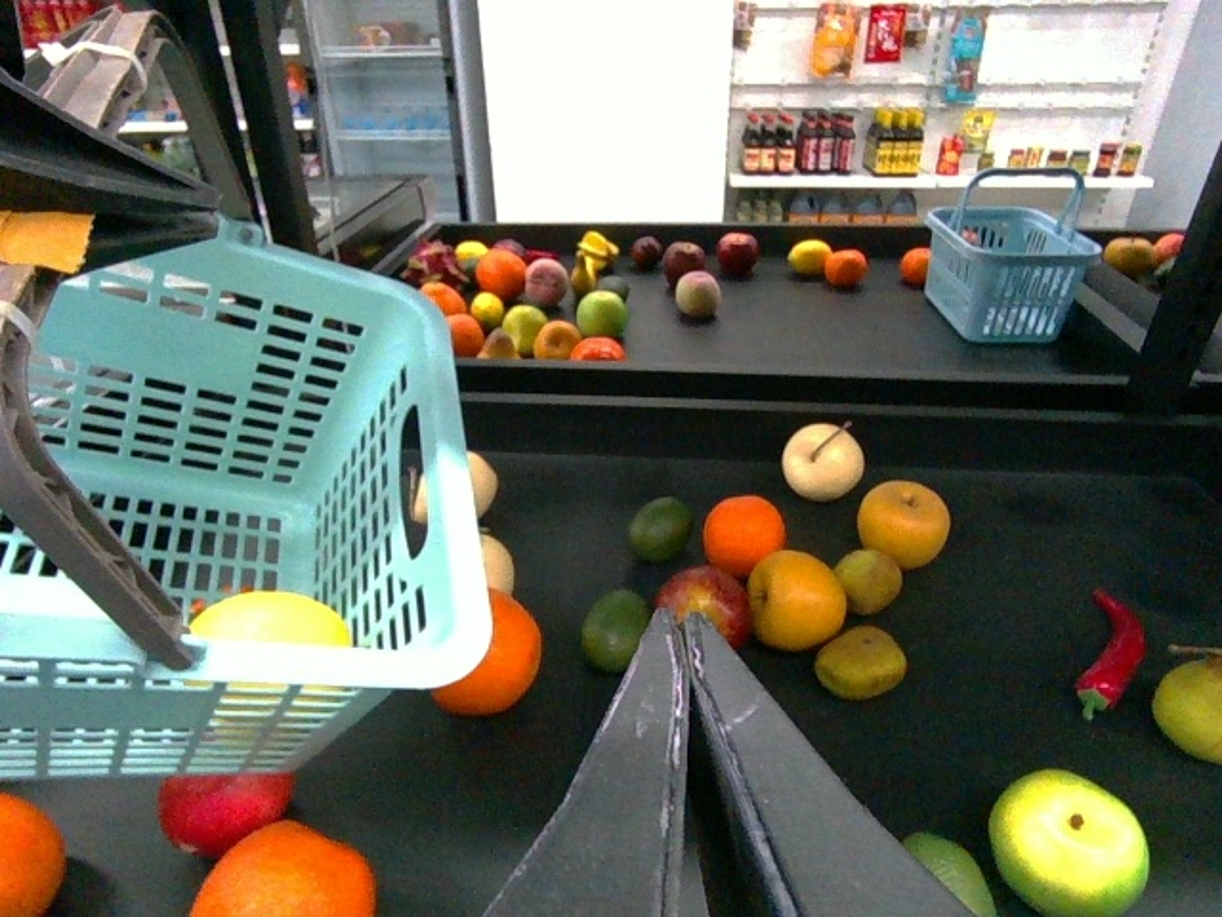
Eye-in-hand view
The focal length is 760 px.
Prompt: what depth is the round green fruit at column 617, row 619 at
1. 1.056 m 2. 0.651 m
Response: 2. 0.651 m

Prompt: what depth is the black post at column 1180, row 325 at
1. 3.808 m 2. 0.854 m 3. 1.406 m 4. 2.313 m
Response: 2. 0.854 m

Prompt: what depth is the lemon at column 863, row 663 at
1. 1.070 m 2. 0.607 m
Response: 2. 0.607 m

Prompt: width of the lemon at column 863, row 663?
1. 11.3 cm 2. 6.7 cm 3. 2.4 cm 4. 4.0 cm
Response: 2. 6.7 cm

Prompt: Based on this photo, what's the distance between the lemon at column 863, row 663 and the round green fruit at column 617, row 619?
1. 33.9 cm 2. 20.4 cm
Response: 2. 20.4 cm

